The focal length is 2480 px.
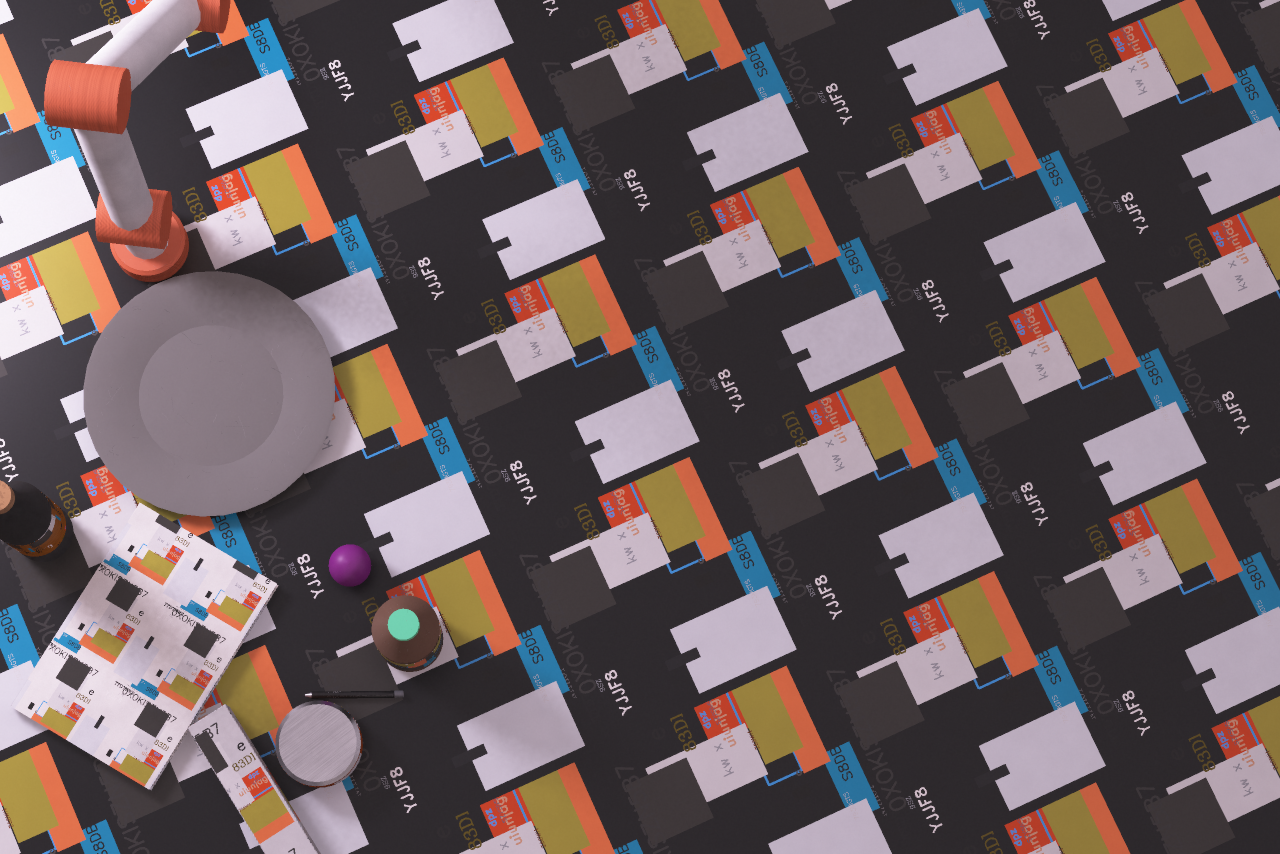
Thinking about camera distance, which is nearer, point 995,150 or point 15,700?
point 15,700

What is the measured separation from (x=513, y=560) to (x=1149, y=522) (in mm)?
661

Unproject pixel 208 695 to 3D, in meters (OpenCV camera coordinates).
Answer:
(-0.435, 0.271, 2.501)

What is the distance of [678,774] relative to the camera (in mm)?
2506

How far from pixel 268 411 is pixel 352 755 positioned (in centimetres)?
36.8

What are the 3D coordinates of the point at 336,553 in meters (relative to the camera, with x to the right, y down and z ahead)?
(-0.306, 0.128, 2.500)

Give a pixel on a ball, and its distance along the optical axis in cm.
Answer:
[349,565], 249.0 cm

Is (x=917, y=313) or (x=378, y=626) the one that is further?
(x=917, y=313)

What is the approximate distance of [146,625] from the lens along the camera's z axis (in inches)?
98.41

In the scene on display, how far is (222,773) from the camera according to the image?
2.448 m

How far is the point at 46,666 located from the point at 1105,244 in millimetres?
1181

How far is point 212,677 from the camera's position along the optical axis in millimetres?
2492

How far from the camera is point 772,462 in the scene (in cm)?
257.1

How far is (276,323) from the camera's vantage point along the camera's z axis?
2.567m

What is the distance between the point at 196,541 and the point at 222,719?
18.7 cm

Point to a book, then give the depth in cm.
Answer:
[144,646], 249.6 cm

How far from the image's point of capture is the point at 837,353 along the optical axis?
2.596 metres

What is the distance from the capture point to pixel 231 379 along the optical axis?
2.561 metres
